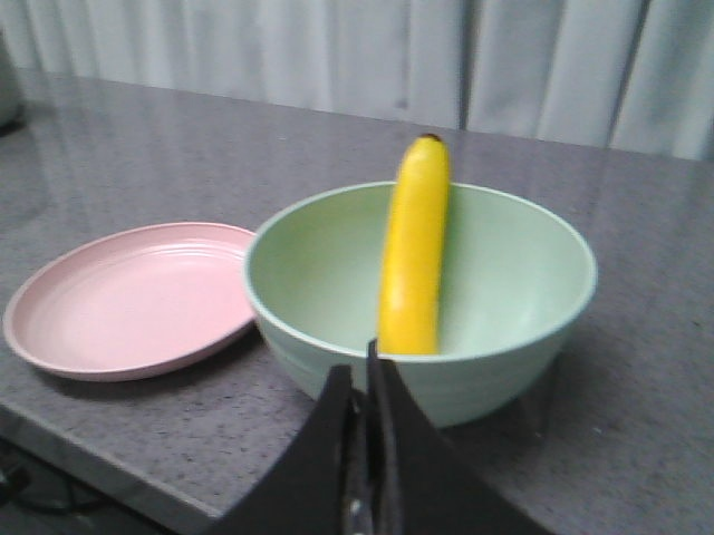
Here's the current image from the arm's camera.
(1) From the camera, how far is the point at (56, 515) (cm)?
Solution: 44.4 centimetres
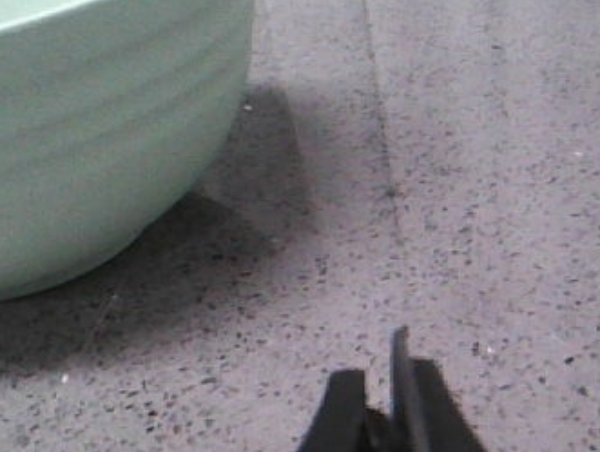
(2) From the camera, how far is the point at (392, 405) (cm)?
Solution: 10.2 centimetres
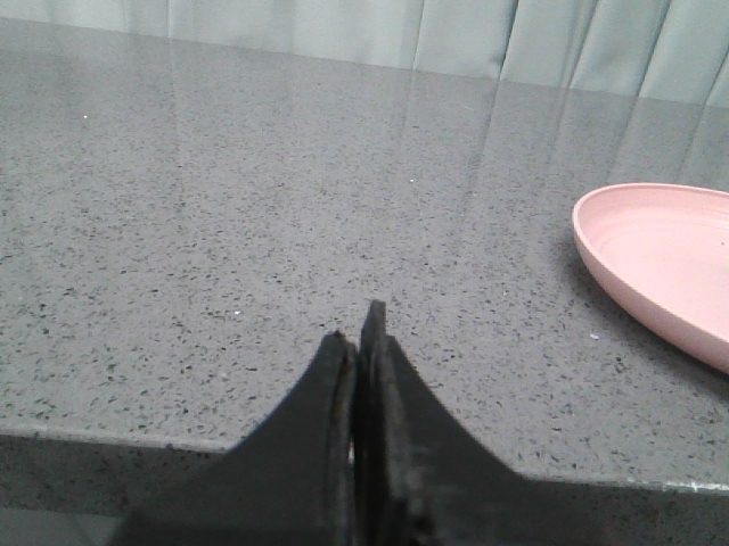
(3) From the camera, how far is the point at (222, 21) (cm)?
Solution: 71.6 centimetres
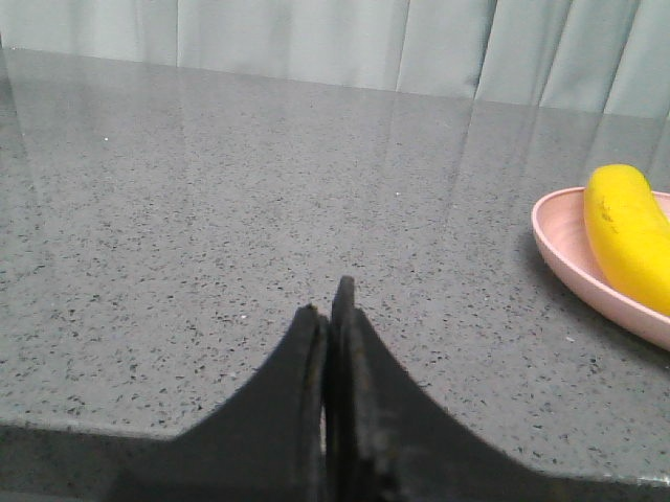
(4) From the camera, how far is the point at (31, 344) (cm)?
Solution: 21.5 centimetres
